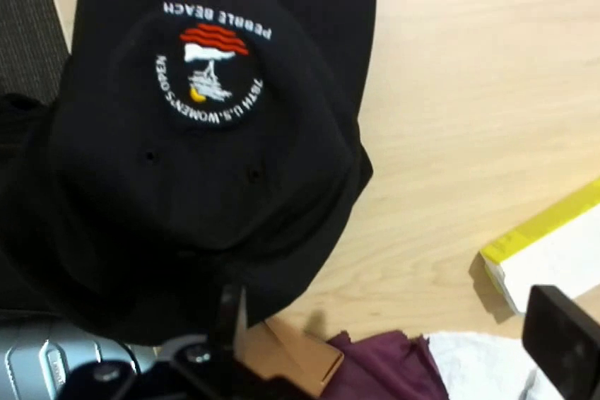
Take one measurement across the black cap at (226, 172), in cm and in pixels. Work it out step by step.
Real size ~ 20.4 cm
Opposite edges: (17, 172), (371, 172)
Size in pixels = 371 - 17 = 354 px
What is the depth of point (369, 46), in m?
0.298
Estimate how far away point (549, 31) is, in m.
0.322
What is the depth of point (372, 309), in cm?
37.5
